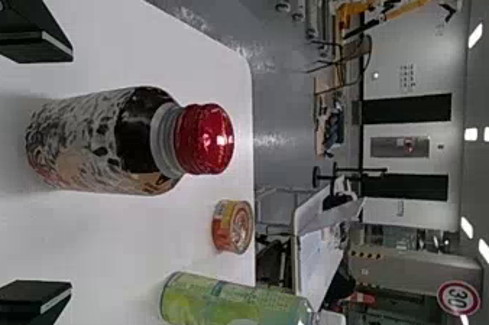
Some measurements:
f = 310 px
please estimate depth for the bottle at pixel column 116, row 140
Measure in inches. 6.3 inches
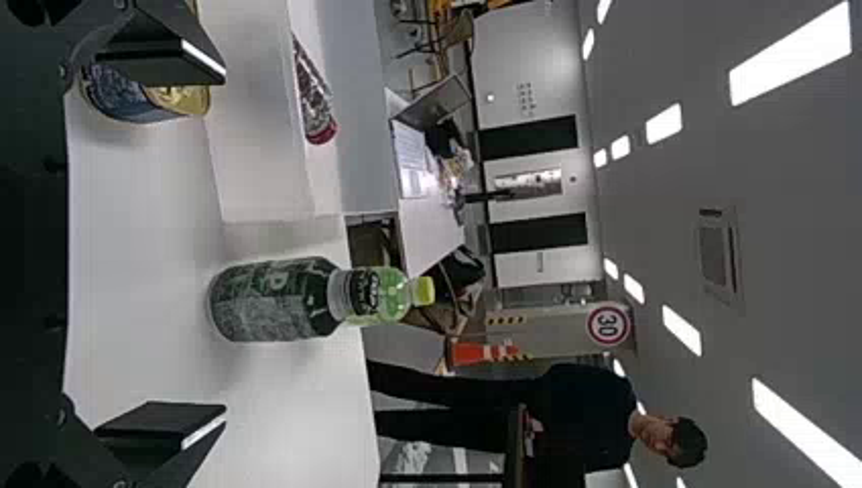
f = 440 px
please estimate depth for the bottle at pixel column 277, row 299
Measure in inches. 13.8 inches
